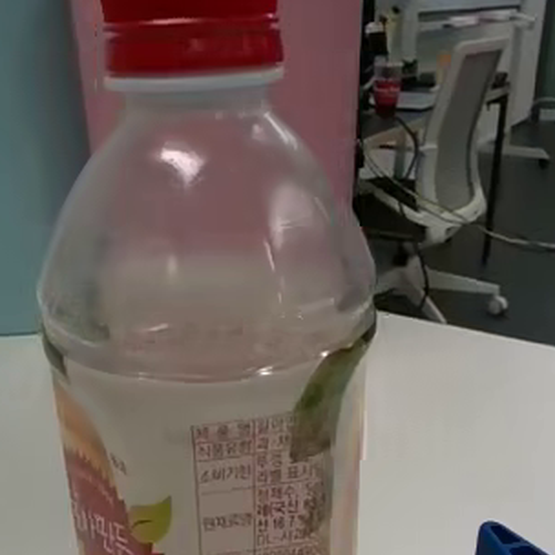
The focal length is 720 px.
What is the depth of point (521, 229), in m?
3.351
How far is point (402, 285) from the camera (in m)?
2.468
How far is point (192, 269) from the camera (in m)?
0.118
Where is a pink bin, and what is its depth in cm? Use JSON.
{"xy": [322, 0], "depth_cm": 33.3}
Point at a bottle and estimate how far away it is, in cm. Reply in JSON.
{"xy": [209, 325], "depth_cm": 11.9}
